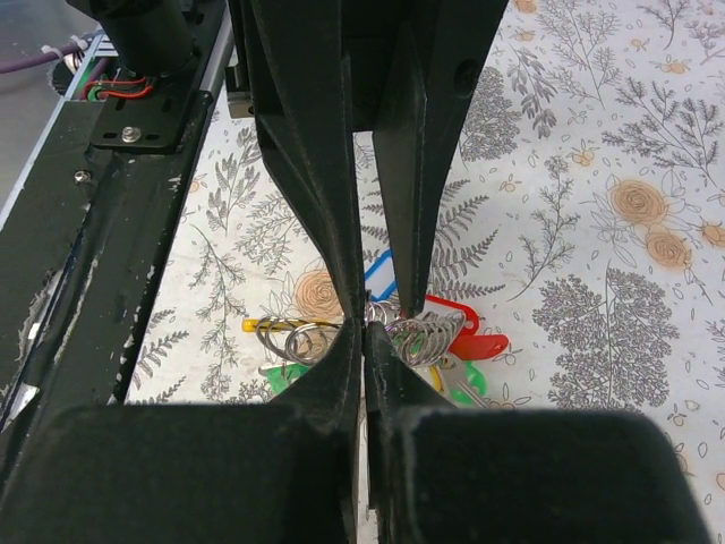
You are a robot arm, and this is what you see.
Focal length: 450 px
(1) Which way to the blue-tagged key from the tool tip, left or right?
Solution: Looks like right.
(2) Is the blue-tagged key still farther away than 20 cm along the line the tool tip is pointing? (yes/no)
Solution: No.
